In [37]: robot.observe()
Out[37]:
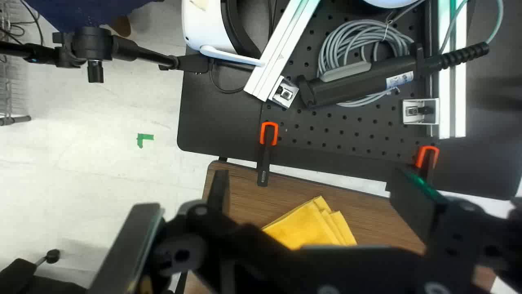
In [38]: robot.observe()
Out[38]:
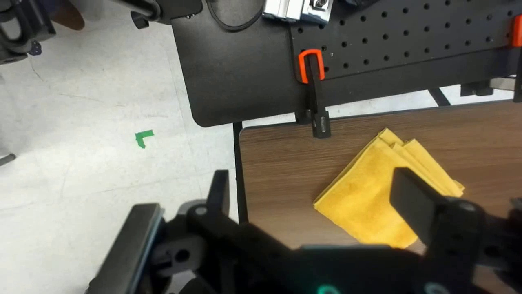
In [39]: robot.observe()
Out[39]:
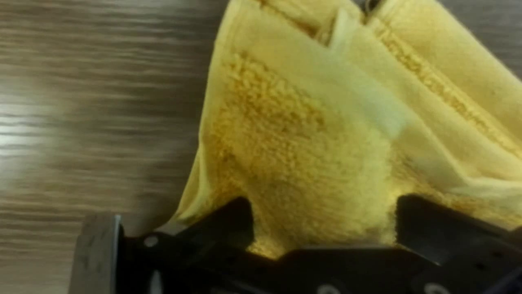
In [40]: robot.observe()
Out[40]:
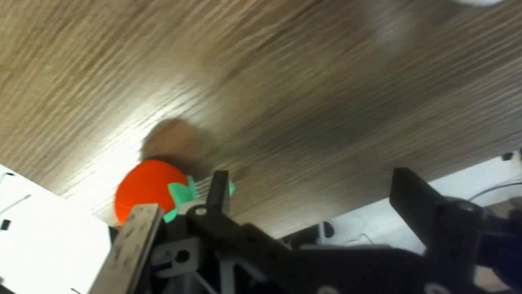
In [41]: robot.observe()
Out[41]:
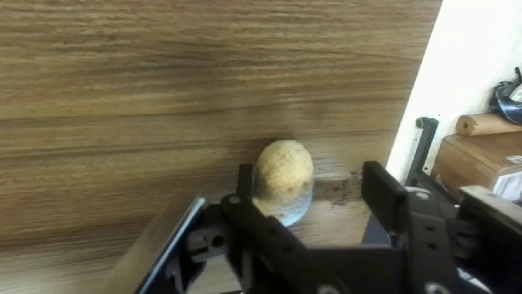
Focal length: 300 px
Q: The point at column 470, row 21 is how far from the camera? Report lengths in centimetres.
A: 92.3 cm.
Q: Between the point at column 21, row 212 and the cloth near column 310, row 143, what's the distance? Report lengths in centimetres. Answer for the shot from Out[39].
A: 14.2 cm.
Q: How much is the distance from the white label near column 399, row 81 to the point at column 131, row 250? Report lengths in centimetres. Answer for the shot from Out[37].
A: 44.2 cm.
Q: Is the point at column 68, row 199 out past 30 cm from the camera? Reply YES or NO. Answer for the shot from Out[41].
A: NO.
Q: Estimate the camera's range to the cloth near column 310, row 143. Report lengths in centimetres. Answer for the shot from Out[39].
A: 12.9 cm.
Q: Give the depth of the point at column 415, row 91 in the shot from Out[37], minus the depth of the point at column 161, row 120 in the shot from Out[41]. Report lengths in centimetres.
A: 33.7 cm.
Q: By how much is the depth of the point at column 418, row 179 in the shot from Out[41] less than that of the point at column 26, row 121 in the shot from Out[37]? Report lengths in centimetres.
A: 19.8 cm.
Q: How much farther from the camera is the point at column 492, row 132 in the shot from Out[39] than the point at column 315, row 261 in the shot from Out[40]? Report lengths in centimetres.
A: 4.4 cm.
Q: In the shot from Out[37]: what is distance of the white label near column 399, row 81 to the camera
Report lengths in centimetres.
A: 43.7 cm.
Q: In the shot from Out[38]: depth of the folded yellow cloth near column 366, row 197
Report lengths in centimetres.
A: 50.8 cm.
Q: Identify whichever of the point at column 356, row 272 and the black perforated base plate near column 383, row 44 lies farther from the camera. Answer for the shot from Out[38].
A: The black perforated base plate near column 383, row 44.
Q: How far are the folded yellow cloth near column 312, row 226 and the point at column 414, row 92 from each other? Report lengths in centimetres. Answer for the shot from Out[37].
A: 31.5 cm.
